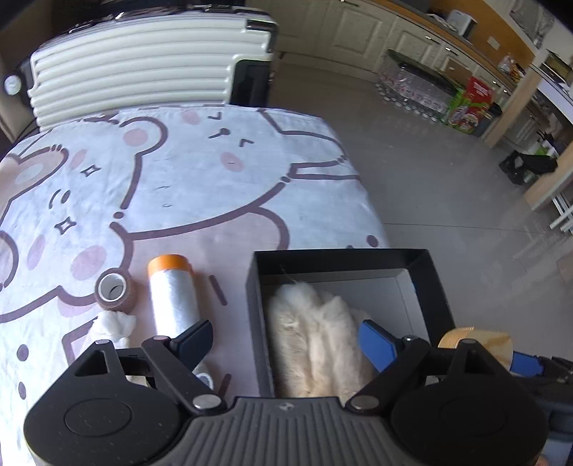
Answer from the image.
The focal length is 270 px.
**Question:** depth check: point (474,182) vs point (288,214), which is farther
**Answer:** Point (474,182)

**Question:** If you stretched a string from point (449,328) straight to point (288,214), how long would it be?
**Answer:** Roughly 9.3 inches

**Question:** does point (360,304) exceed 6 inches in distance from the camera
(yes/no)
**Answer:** Yes

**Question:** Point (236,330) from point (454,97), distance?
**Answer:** Roughly 60.8 inches

